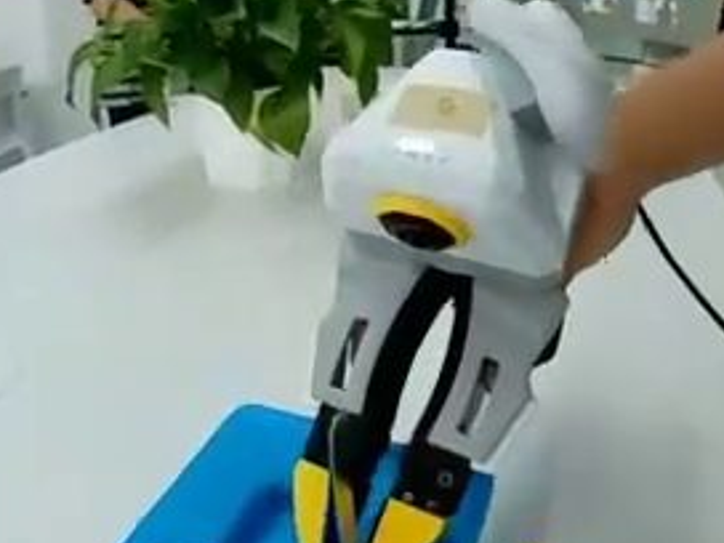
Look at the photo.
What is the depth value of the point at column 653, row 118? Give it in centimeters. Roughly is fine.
21 cm
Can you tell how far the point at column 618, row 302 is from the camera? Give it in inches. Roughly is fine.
17 in
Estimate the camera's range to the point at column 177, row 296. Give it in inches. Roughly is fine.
18 in
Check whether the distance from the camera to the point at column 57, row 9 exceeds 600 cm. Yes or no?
no
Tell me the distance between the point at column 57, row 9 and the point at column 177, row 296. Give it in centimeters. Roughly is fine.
278 cm
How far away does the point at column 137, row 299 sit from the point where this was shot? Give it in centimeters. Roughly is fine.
45 cm
